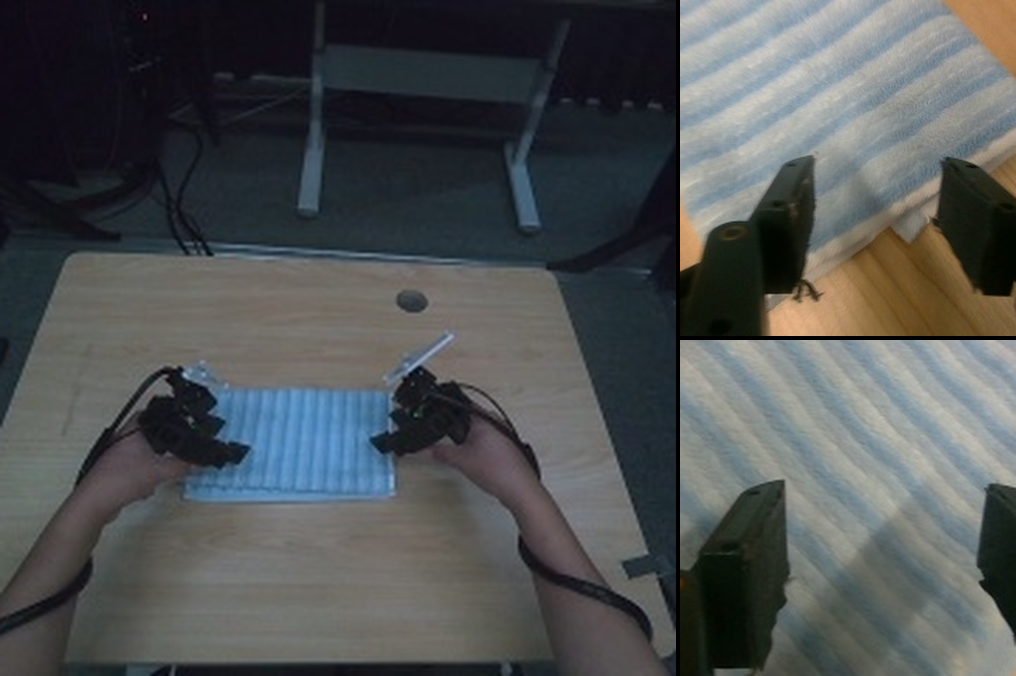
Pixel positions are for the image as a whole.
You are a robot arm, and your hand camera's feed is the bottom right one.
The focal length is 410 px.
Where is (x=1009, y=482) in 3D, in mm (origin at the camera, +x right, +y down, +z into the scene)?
(60, -9, 149)

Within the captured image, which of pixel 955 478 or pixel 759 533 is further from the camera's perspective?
pixel 955 478

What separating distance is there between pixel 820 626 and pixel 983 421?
101 millimetres

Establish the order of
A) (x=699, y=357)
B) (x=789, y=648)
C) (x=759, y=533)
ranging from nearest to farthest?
(x=759, y=533) → (x=789, y=648) → (x=699, y=357)

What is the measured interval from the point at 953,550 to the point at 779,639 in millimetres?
61

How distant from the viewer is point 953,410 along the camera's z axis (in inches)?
6.18

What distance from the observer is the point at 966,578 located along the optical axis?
127 mm

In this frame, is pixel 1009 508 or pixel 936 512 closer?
pixel 1009 508

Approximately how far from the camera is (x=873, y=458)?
0.140 meters

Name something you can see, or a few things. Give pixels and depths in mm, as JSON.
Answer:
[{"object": "cloth", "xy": [900, 396], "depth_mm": 153}]

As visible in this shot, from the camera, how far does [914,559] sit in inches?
5.01

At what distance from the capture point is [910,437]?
0.147 meters

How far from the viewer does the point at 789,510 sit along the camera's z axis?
0.417ft

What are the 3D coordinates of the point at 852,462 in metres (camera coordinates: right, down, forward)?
(0.002, -0.016, 0.137)

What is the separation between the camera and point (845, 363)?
0.151 meters

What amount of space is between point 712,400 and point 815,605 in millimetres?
74

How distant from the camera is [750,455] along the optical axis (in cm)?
13.0

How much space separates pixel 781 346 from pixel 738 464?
0.160 ft
